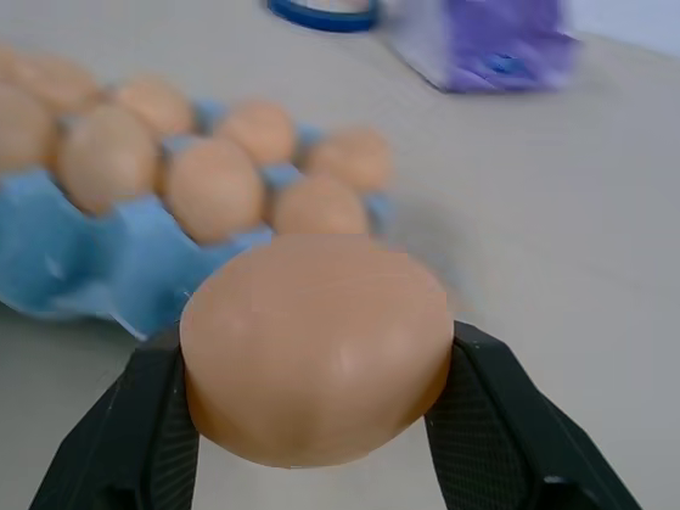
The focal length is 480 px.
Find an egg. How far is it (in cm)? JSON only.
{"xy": [316, 340], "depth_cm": 7.3}
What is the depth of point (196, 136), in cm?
23.0
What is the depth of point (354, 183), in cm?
22.8
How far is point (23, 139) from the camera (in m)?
0.203
